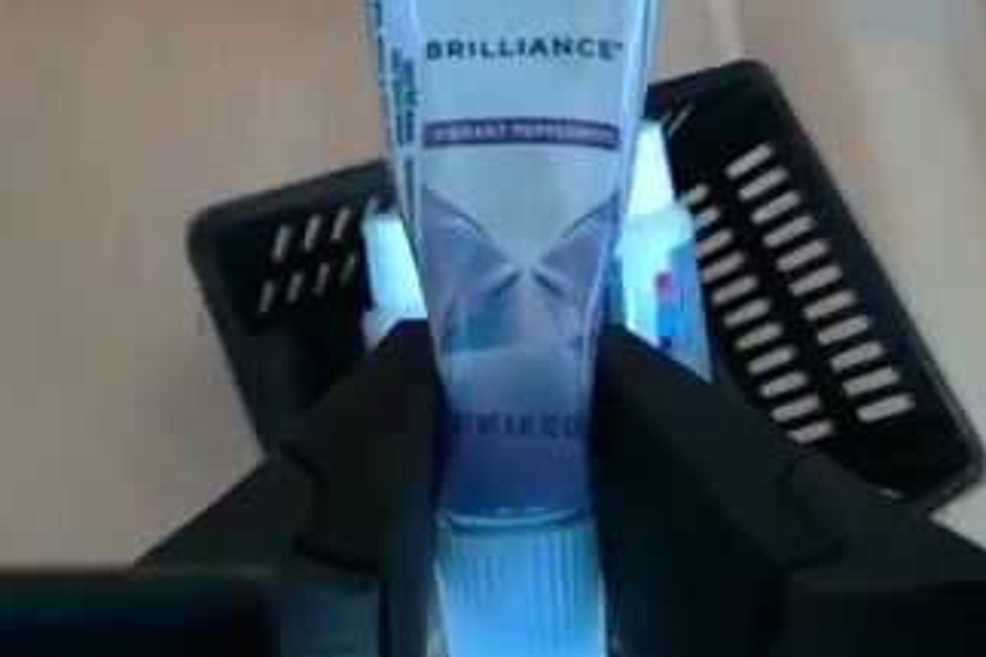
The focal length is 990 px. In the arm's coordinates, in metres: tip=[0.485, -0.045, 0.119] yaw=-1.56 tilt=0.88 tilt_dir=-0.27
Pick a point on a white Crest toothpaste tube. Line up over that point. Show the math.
White Crest toothpaste tube: at (520, 19)
Spot straight below the gripper: (518, 364)
Gap right in the picture ≈ -0.014 m
Gap up in the picture ≈ 0.019 m
Picture right, in the arm's axes = (cos(yaw), sin(yaw)) = (cos(-1.56), sin(-1.56)) = (0.011, -1.000)
Picture up, in the arm's axes = (-sin(yaw), cos(yaw)) = (1.000, 0.011)
Move = gap right × picture right + gap up × picture up = -0.014 × (0.011, -1.000) + 0.019 × (1.000, 0.011) = (0.019, 0.014) m
New position = tip + move = (0.485, -0.045) + (0.019, 0.014) = (0.504, -0.031) m
Distance to move = √(0.019² + 0.014²) = 0.024 m
Already lined up (within 0.02 m)? 0.024 ≥ 0.02, so no
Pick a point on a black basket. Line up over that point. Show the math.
Black basket: at (795, 307)
Spot straight below the gripper: (518, 364)
Gap right in the picture ≈ 0.123 m
Gap up in the picture ≈ 0.057 m
Picture right, in the arm's axes = (cos(yaw), sin(yaw)) = (cos(-1.56), sin(-1.56)) = (0.011, -1.000)
Picture up, in the arm's axes = (-sin(yaw), cos(yaw)) = (1.000, 0.011)
Move = gap right × picture right + gap up × picture up = 0.123 × (0.011, -1.000) + 0.057 × (1.000, 0.011) = (0.058, -0.122) m
New position = tip + move = (0.485, -0.045) + (0.058, -0.122) = (0.543, -0.167) m
Distance to move = √(0.058² + (-0.122)²) = 0.135 m
Already lined up (within 0.02 m)? 0.135 ≥ 0.02, so no
